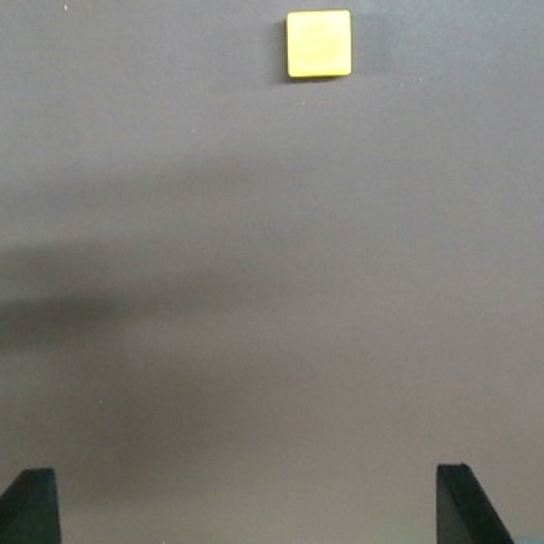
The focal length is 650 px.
### How distant is the block from the gripper fingertips? No need to be exact. Tell me briefly.
420 mm, roughly.

